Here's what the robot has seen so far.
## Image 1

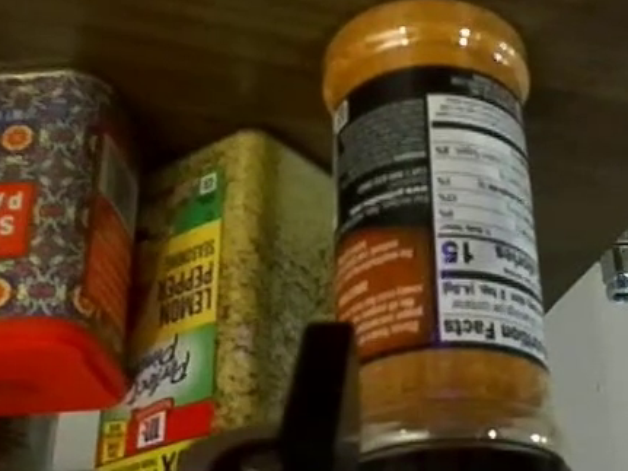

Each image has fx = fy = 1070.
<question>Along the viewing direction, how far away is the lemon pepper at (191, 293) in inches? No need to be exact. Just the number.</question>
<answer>12</answer>
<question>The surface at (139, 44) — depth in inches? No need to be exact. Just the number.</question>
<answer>11</answer>
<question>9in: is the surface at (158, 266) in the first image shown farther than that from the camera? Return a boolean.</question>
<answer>true</answer>
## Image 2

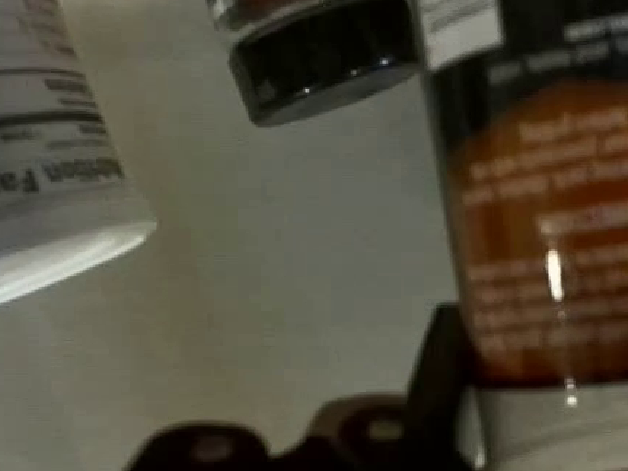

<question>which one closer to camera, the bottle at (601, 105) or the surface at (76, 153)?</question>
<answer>bottle at (601, 105)</answer>
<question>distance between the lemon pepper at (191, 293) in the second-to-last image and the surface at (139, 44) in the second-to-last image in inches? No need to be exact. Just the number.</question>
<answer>3</answer>
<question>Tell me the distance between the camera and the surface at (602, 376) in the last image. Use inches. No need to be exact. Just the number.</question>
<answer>5</answer>
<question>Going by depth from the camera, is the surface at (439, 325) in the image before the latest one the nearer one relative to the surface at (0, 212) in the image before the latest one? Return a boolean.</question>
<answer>true</answer>
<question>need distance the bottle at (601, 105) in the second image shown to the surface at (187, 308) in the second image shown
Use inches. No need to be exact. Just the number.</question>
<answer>16</answer>
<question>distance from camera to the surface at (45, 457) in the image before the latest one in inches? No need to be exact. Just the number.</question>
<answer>13</answer>
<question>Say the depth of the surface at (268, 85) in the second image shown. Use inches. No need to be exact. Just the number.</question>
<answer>12</answer>
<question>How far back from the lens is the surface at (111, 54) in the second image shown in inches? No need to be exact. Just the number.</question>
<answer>20</answer>
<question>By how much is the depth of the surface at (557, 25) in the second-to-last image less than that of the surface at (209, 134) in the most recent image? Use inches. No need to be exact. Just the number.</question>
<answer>9</answer>
